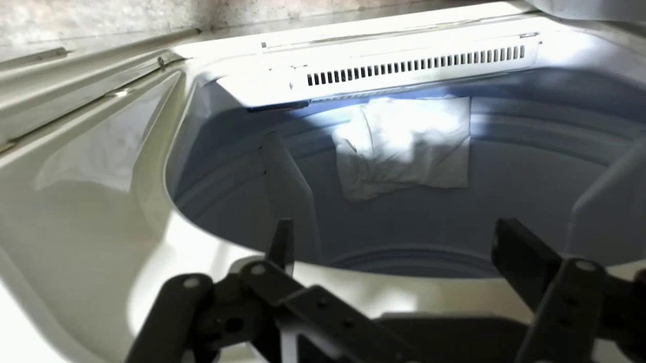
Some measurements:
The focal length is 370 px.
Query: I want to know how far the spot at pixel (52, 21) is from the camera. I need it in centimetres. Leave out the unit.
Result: 88.8
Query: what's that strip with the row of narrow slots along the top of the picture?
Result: It's a pale slotted vent or grille panel along the rim of the opening.
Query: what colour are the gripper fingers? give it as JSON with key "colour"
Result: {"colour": "black"}
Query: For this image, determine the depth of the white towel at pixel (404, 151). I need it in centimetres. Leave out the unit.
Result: 74.8
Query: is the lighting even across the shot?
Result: No, there are bright glare patches alongside darker shadowed areas.
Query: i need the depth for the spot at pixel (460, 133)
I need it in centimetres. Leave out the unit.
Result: 72.6
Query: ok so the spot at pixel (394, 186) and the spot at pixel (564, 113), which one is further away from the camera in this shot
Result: spot at pixel (394, 186)
